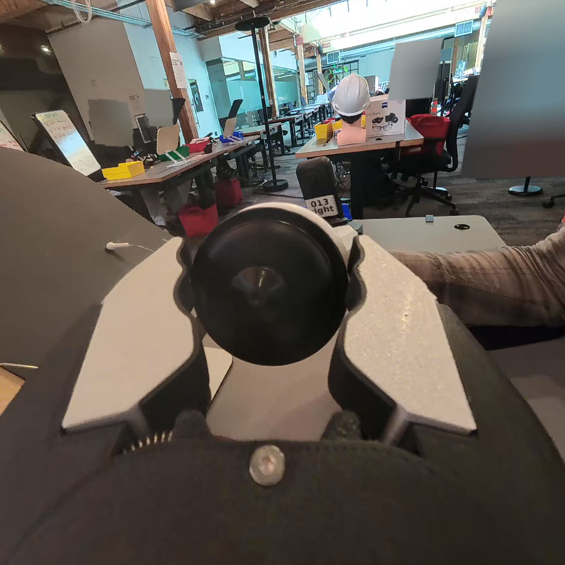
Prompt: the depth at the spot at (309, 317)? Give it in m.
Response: Around 0.120 m.

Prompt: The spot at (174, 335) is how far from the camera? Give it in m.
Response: Depth: 0.077 m.

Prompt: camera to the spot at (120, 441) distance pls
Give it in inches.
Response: 2.3 in, roughly.

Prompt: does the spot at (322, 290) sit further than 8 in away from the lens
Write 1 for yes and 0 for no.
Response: 0

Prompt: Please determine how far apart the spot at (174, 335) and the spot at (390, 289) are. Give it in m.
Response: It's about 0.066 m.

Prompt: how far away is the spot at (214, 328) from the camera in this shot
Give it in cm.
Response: Around 12.4 cm.

